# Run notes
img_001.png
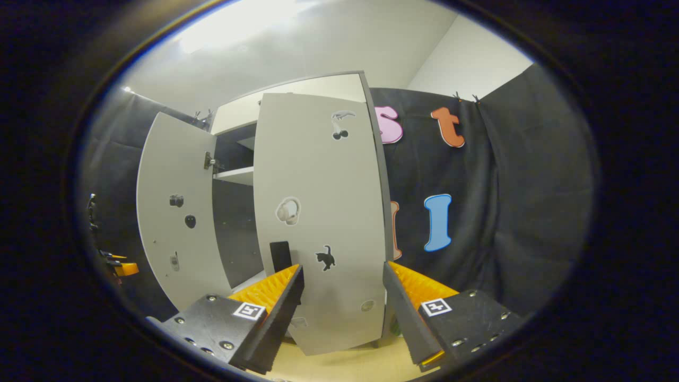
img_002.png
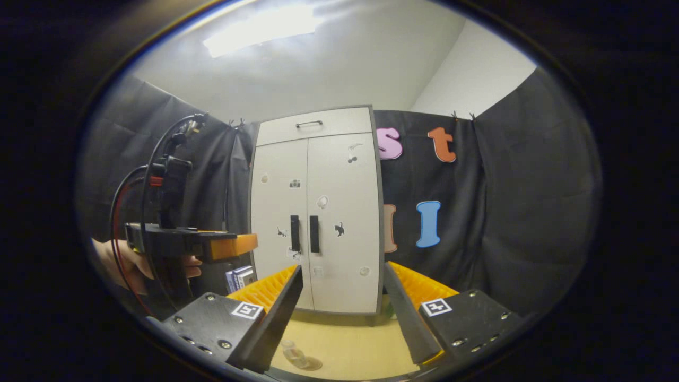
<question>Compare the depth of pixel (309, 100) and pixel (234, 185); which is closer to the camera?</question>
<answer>pixel (234, 185)</answer>
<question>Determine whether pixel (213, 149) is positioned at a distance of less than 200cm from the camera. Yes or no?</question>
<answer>yes</answer>
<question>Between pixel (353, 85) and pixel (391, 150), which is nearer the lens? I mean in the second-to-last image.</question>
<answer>pixel (353, 85)</answer>
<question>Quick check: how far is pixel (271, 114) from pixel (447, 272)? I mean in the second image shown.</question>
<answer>333.8cm</answer>
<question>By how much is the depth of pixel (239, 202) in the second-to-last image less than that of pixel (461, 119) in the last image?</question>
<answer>40.3cm</answer>
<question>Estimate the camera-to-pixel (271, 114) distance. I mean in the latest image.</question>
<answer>249.9cm</answer>
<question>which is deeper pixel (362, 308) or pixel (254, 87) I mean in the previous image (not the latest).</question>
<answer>pixel (254, 87)</answer>
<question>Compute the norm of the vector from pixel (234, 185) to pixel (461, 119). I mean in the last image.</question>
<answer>176.8cm</answer>
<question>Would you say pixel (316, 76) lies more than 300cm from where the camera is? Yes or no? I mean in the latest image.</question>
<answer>no</answer>
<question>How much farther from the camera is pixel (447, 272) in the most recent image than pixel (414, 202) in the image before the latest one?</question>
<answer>12.7cm</answer>
